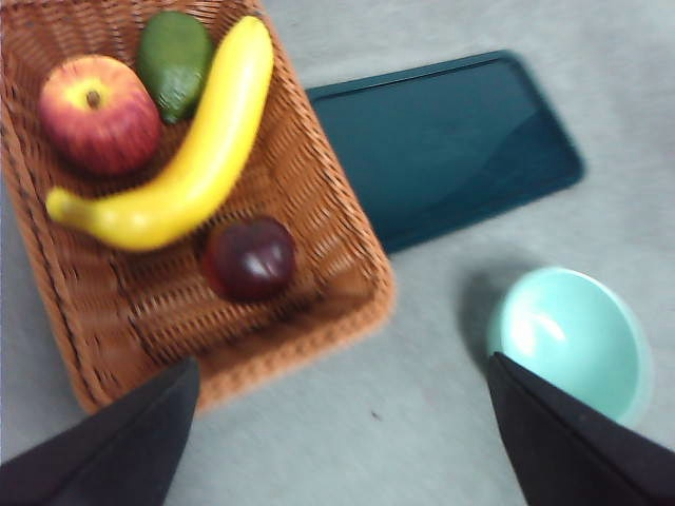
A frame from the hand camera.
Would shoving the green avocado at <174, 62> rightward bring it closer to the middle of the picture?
Yes.
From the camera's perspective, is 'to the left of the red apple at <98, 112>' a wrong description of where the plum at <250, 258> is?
Yes.
